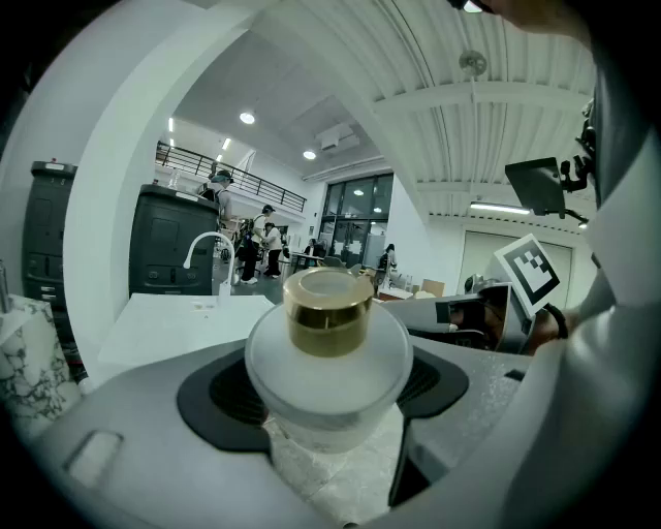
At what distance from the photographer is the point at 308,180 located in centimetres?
692.8

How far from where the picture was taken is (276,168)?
5876 mm

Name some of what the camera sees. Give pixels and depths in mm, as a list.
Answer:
- cap [327,310]: 66 mm

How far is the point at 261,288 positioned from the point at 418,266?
4.16 m

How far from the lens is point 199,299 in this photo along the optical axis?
637mm

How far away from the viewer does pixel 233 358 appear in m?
0.07

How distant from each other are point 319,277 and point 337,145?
19.276 ft

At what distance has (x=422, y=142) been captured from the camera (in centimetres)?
161.7

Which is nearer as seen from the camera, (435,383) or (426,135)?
(435,383)

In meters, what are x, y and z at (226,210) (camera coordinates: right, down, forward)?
(-1.244, -0.635, 1.651)

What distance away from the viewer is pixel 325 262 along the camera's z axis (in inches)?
92.37

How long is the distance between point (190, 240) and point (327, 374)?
108.4cm

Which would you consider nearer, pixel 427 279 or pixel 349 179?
pixel 427 279

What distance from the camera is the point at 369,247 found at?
219.77 inches

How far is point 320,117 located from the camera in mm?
3847

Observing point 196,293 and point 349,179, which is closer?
point 196,293

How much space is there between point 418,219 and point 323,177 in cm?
455.0

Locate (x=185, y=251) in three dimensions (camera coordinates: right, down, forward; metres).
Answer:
(-0.842, -0.063, 0.725)
